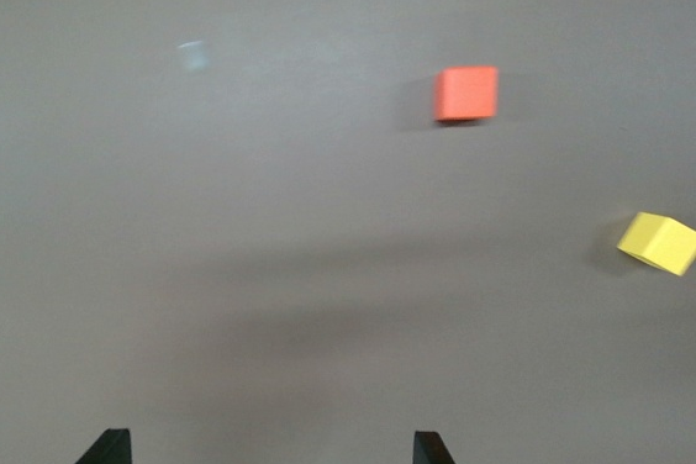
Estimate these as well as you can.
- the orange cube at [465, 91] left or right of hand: right
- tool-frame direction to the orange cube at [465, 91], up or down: up
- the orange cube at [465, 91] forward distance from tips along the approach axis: 33.8 centimeters
